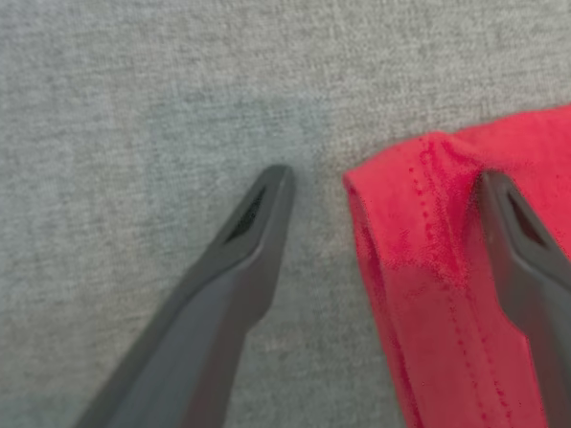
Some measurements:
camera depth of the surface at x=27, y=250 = 9.6 cm
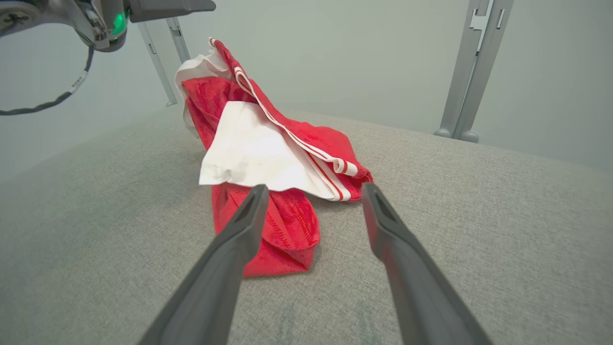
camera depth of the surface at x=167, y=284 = 19.8 cm
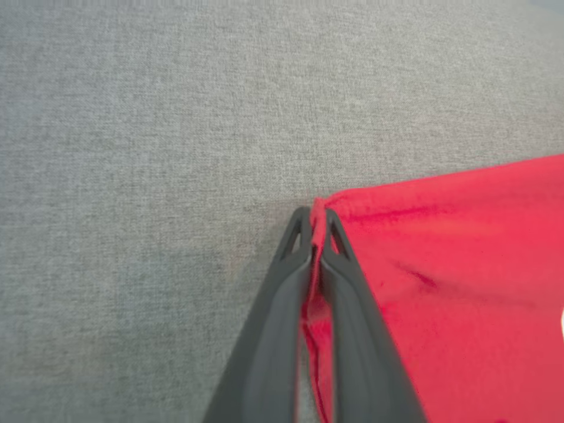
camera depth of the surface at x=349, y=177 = 13.8 cm
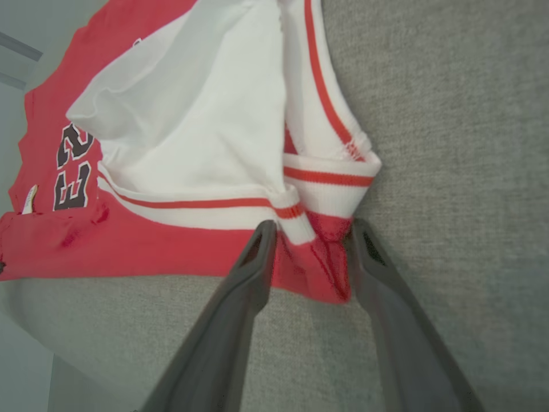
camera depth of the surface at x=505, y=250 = 7.1 cm
